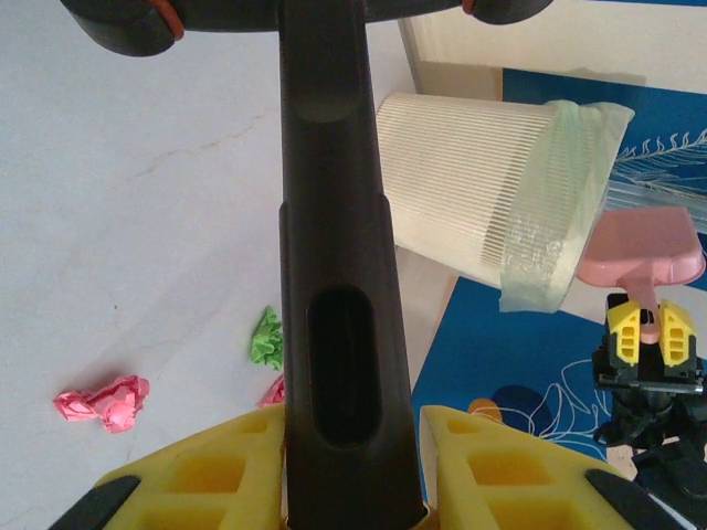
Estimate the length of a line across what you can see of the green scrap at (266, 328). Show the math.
Physical span ≈ 6.7 cm
Endpoints: (266, 307), (266, 364)
Span in pixels = 364 - 307 = 57 px
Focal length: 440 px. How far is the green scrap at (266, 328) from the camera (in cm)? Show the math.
Distance = focal length * physical span / span in pixels = 440 * 6.7 / 57 = 51.7 cm
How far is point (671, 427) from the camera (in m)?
0.491
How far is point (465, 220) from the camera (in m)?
0.519
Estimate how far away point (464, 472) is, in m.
0.065
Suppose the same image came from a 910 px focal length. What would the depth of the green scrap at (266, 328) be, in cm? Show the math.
Distance = focal length * physical span / span in pixels = 910 * 6.7 / 57 = 107.0 cm
